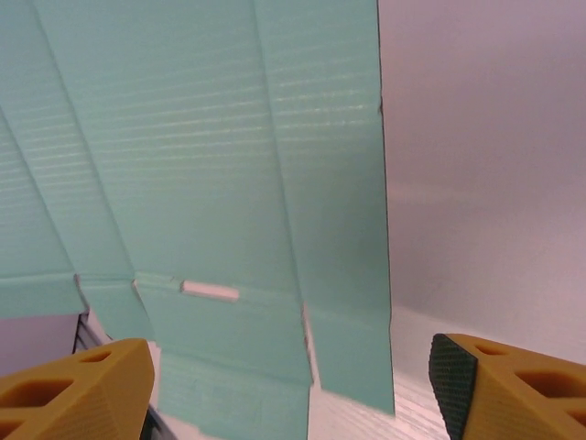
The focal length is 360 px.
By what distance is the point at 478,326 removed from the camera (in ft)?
0.60

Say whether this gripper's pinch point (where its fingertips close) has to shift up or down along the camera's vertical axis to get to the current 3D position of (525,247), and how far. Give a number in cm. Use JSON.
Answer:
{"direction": "up", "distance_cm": 2.2}

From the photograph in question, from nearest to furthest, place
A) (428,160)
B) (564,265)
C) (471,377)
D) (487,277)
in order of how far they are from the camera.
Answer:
(471,377) < (564,265) < (487,277) < (428,160)

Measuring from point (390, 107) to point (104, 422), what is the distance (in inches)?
9.16

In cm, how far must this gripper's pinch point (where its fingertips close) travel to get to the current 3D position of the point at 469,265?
13.6

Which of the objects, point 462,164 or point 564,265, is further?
point 462,164

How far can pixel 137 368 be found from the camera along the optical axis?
0.09 metres

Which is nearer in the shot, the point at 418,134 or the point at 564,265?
the point at 564,265

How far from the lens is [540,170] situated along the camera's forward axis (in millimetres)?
174

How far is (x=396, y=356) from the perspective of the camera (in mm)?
215

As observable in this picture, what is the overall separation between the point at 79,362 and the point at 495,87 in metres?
0.22

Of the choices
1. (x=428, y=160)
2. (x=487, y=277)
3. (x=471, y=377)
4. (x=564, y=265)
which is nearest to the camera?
(x=471, y=377)

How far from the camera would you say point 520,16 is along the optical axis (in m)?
0.19

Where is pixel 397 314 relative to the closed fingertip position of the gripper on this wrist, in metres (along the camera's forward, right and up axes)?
(0.124, 0.062, -0.023)

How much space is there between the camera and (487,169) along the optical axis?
192 millimetres

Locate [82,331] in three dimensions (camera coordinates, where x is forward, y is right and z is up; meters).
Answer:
(0.697, -0.417, -0.220)

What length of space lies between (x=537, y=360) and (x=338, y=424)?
7.70 inches

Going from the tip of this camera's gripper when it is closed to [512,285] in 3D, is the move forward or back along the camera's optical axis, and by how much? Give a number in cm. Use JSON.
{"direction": "forward", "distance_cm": 8.2}

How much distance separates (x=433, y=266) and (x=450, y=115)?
0.296 feet

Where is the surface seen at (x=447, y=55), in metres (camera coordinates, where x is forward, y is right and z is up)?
(0.219, 0.094, 0.101)

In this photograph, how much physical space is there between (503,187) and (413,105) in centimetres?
8.0

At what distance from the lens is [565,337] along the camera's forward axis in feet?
0.52

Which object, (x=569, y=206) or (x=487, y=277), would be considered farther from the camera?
(x=487, y=277)

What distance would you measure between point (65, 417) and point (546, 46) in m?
0.24

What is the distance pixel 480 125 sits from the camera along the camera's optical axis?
0.650 ft

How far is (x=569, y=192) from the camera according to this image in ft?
0.54

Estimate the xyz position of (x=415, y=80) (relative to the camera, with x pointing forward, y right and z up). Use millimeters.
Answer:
(233, 79, 91)
